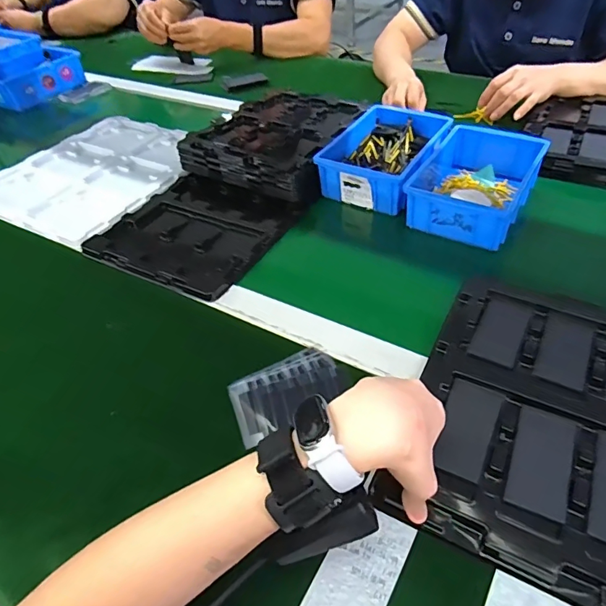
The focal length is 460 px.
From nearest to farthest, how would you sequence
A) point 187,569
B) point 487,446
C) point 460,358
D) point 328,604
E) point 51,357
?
point 187,569
point 328,604
point 487,446
point 460,358
point 51,357

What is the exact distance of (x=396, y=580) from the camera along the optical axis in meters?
0.321

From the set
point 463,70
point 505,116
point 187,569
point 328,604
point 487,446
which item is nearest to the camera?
point 187,569

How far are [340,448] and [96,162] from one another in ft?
2.439

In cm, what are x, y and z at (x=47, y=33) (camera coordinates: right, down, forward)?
(-75.0, -79.5, 139.4)

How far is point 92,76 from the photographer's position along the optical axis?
1.131 meters

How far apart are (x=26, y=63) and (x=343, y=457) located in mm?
1262

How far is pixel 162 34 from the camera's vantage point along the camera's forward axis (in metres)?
1.133

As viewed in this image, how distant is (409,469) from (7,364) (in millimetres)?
560

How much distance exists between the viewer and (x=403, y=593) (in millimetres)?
315

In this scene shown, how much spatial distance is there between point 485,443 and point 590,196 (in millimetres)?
547

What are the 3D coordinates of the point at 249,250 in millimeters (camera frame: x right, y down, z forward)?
(-69, -68, 600)

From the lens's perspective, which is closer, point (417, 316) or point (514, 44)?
point (417, 316)

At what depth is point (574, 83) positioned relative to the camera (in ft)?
2.630

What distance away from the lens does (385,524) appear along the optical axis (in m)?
0.350

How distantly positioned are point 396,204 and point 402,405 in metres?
0.404

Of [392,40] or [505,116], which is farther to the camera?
[392,40]

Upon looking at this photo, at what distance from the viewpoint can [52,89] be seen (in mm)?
1094

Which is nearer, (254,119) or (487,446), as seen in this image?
(487,446)

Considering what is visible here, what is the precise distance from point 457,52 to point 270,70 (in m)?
0.449

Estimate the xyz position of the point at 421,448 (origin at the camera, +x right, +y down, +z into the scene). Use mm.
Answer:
(74, 90, 278)

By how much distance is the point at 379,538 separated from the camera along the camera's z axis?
34.2 centimetres

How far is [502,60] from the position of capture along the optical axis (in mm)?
971
